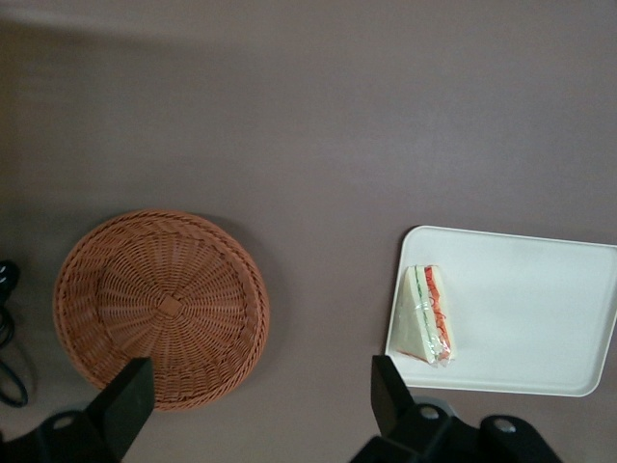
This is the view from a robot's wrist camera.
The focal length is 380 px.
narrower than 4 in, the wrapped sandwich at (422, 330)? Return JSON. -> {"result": true}
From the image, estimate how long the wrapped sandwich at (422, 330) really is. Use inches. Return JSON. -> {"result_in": 5.6}
